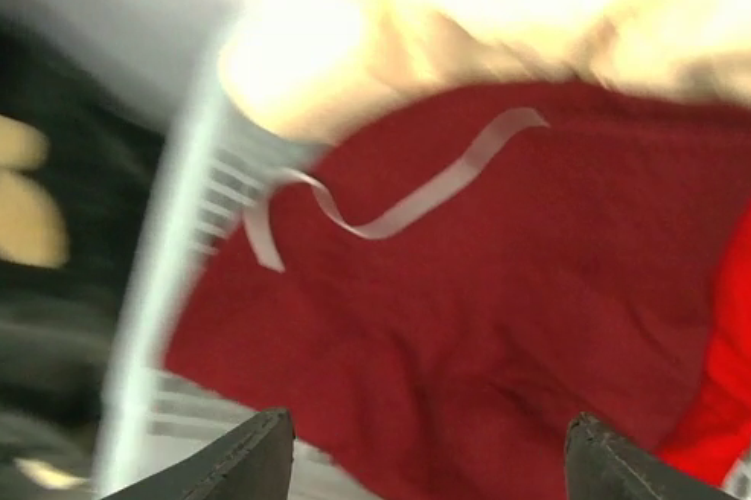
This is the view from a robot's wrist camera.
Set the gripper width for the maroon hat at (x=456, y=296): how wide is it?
Around 0.220 m.

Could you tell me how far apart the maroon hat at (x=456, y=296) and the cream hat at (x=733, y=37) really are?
Around 0.155 m.

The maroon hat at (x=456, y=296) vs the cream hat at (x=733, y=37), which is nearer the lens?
The cream hat.

